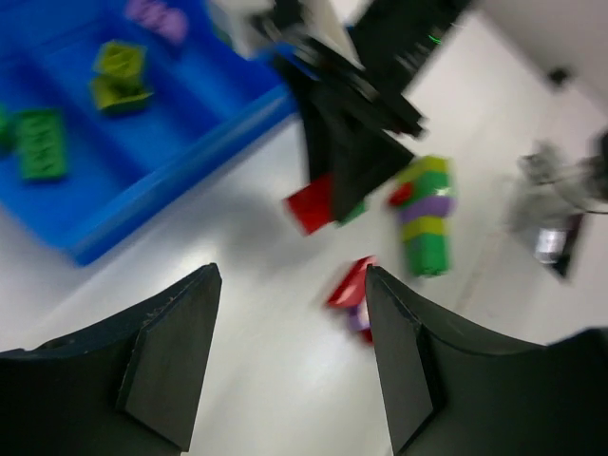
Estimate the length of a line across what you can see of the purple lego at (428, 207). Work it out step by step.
True size ≈ 6.0 cm
Edges: (399, 212), (452, 204)
Apparent size = sqrt((452 - 399)^2 + (212 - 204)^2) = 54 px
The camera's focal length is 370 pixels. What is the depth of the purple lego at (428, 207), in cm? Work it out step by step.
Distance = focal length * true size / apparent size = 370 * 6.0 / 54 = 41.1 cm
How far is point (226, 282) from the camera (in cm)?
35.2
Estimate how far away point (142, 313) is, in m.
0.095
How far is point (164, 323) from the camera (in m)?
0.095
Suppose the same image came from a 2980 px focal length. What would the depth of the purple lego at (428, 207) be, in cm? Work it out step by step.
Distance = focal length * true size / apparent size = 2980 * 6.0 / 54 = 331.1 cm
